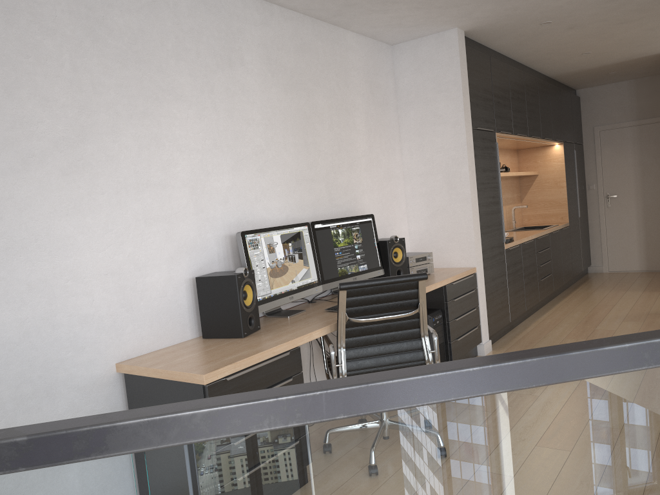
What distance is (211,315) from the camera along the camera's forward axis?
2.96 m

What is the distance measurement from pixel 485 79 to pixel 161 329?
370 centimetres

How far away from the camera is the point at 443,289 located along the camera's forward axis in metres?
4.25

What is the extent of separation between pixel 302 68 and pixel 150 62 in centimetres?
129

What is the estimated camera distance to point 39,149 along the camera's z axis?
2.39 m

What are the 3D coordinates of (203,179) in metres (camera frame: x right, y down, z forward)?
(-0.69, -0.37, 3.13)

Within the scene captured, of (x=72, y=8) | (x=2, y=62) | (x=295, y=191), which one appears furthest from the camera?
(x=295, y=191)

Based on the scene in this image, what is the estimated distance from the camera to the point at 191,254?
3.04 metres

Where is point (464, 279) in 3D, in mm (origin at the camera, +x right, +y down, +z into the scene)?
(1057, 251, 4496)

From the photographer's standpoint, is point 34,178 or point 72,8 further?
point 72,8

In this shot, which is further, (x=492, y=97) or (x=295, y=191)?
(x=492, y=97)

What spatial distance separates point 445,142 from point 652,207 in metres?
4.78

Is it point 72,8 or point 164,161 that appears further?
point 164,161

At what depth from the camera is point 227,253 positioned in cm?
326

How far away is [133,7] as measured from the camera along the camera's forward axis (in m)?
2.80

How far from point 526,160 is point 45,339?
6.72 meters

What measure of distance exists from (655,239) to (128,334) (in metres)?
7.66

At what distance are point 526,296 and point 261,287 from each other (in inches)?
140

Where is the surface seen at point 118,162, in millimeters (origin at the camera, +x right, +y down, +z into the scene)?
(-999, -400, 2697)

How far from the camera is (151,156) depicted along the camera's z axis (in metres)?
2.85

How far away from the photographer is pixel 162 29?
9.65 ft

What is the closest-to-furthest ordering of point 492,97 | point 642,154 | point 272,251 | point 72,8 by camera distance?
point 72,8 → point 272,251 → point 492,97 → point 642,154

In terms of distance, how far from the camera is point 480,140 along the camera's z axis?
16.2ft
